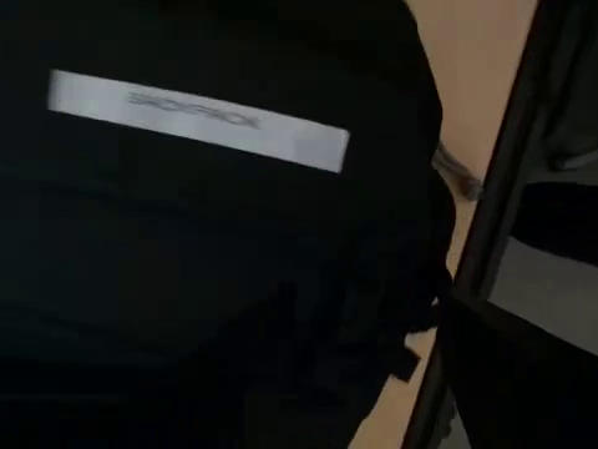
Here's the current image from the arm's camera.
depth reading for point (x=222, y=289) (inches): 8.0
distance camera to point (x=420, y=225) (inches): 7.6
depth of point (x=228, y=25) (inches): 6.9
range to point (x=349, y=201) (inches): 7.4
